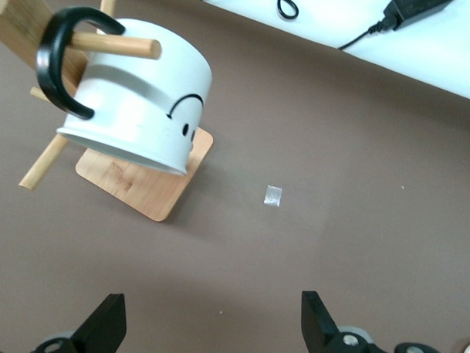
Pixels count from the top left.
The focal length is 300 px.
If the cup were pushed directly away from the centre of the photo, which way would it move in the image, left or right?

Left

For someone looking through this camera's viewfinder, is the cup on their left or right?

Left

